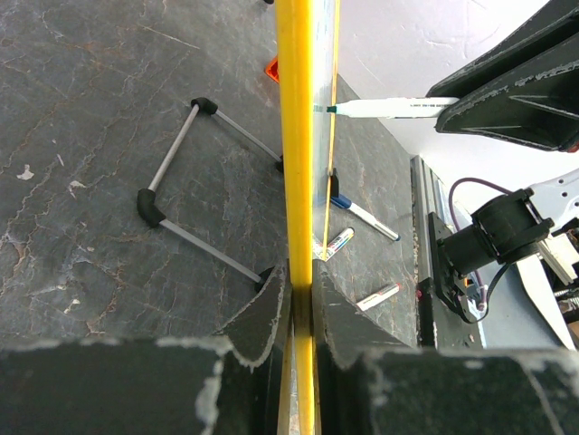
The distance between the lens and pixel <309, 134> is 8.3 cm.
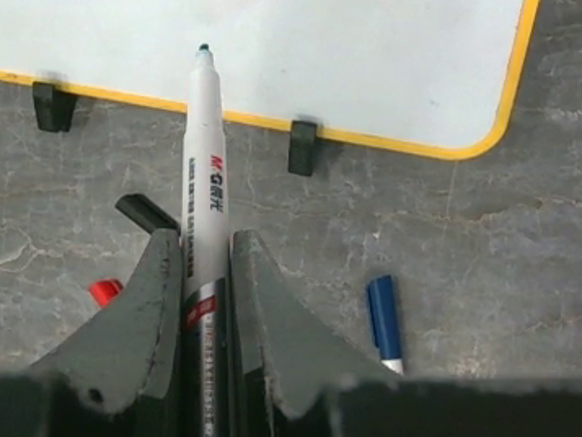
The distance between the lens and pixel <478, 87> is 32.5 cm.
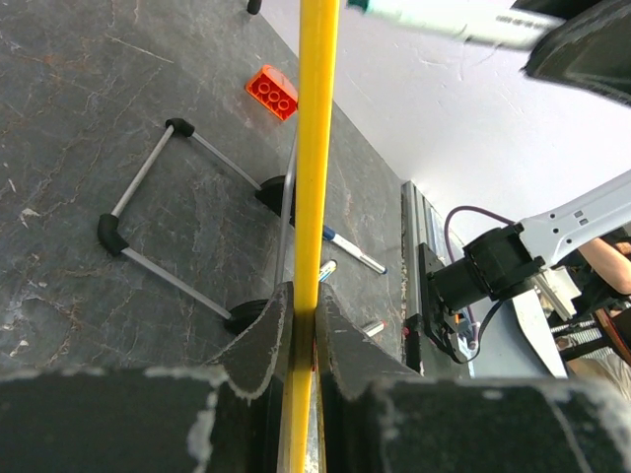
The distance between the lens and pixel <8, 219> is 21.3 cm.
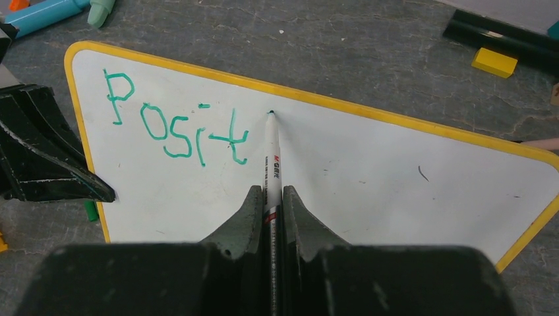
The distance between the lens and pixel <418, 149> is 17.7 cm.
